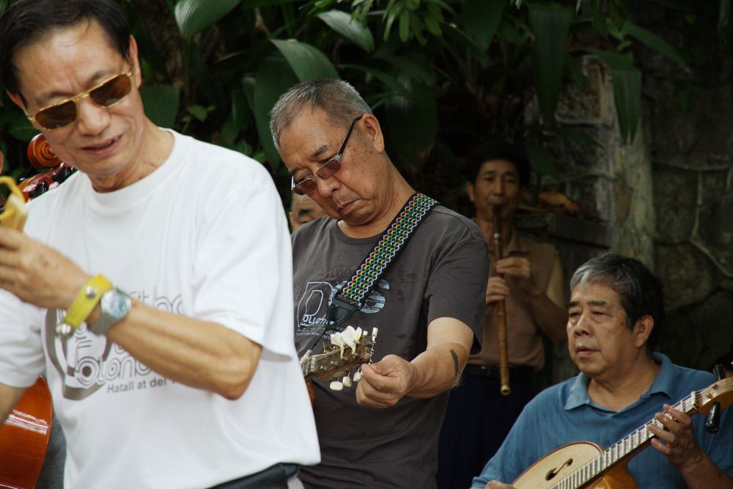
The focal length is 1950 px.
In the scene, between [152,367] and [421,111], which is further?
[421,111]

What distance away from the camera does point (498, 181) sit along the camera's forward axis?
8.50 metres

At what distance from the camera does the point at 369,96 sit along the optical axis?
8.70 meters

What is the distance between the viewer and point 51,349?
320cm

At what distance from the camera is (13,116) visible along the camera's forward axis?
8.30m

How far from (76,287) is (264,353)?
49 cm

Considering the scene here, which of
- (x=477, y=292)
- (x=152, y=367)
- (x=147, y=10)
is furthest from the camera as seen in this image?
(x=147, y=10)

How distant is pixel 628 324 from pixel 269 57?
2.32m

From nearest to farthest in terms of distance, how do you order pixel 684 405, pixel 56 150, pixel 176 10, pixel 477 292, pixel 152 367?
pixel 152 367 → pixel 56 150 → pixel 477 292 → pixel 684 405 → pixel 176 10

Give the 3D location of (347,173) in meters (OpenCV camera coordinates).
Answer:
(-0.05, -0.18, 4.83)

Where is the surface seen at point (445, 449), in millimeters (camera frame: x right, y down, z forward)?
(311, 806, 7695)

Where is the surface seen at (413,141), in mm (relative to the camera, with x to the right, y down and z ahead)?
(193, -425, 8094)

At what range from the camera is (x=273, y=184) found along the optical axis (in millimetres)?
3150

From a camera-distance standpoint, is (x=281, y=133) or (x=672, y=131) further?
(x=672, y=131)

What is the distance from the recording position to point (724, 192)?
1057cm

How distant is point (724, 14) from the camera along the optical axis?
6.27 meters

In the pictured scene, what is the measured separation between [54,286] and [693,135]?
335 inches

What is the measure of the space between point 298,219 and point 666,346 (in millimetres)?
3387

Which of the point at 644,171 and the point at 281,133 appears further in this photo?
the point at 644,171

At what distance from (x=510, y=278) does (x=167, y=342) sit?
5.50 metres

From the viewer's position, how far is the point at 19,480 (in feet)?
14.5

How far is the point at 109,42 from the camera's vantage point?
121 inches

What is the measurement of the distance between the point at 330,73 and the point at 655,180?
3.94 metres
